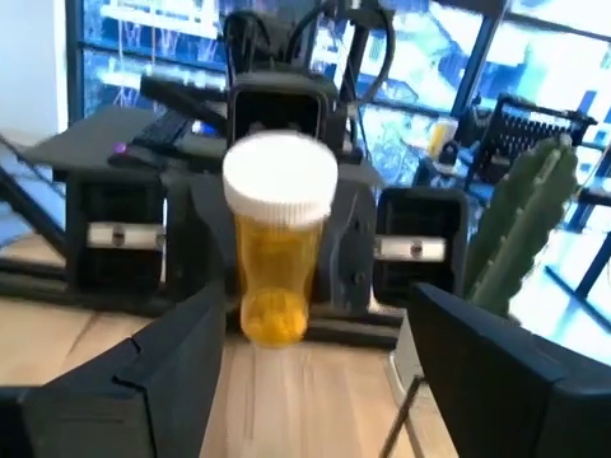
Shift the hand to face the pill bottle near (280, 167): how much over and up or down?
left 0.011 meters, up 0.036 meters

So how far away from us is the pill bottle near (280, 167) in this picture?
~0.093 meters

